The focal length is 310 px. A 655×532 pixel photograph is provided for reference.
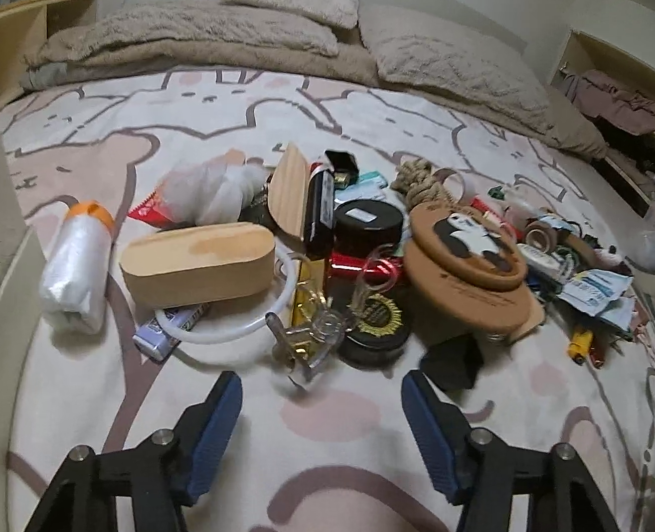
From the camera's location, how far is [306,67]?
59.6 cm

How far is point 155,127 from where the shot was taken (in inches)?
12.79

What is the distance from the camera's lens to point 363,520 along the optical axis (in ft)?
0.327

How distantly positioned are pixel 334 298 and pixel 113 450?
0.469ft

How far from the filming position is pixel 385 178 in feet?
0.922

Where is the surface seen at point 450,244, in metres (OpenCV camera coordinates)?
(0.080, -0.015, 0.188)

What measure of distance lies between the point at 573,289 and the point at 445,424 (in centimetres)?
26.0

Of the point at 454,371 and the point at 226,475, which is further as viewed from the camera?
the point at 454,371

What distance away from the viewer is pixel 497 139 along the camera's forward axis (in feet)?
1.953

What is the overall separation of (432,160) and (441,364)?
325 mm

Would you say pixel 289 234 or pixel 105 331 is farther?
pixel 289 234

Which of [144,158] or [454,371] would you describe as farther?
[144,158]

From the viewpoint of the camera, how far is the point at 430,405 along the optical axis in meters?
0.087

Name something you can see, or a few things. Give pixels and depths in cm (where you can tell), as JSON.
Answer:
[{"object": "clear plastic clip", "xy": [317, 338]}, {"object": "bedspread", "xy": [322, 515], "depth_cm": 9.9}]

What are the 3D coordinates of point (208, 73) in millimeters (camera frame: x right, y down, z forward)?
(-227, -386, 481)

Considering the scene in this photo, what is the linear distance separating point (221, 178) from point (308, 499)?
18.5cm

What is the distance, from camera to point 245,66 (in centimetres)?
56.9

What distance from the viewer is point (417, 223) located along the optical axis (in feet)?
0.653
